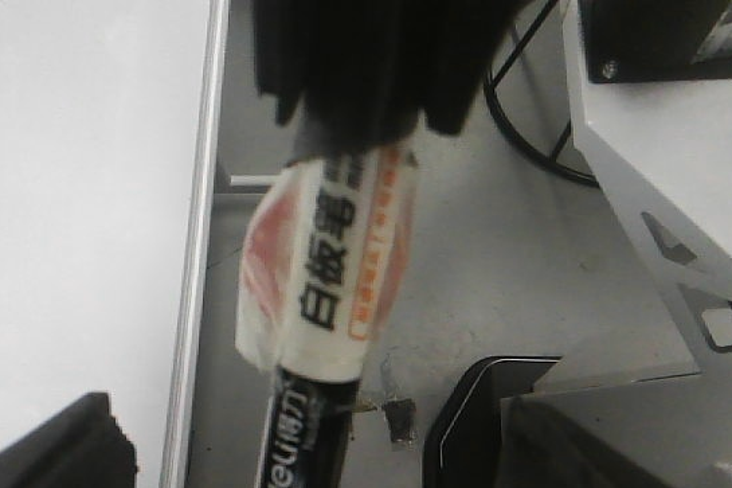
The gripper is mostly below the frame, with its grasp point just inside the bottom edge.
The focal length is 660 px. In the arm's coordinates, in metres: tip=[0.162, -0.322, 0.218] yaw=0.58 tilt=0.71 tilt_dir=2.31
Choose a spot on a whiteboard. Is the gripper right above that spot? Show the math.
Whiteboard: pixel (53, 124)
Where the gripper would land: (318, 483)
Offset right in the image ≈ -0.152 m
Offset up in the image ≈ 0.181 m
Image right, in the arm's axes = (cos(yaw), sin(yaw)) = (cos(0.58), sin(0.58)) = (0.836, 0.548)
Image up, in the arm's axes = (-sin(yaw), cos(yaw)) = (-0.548, 0.836)
Move = offset right * image right + offset up * image up = -0.152 * (0.836, 0.548) + 0.181 * (-0.548, 0.836) = (-0.226, 0.068) m
New position = tip + move = (0.162, -0.322) + (-0.226, 0.068) = (-0.064, -0.254) m
Length of the move = sqrt((-0.226)^2 + 0.068^2) = 0.236 m
Lined up (within 0.02 m)? 0.236 >= 0.02, so no
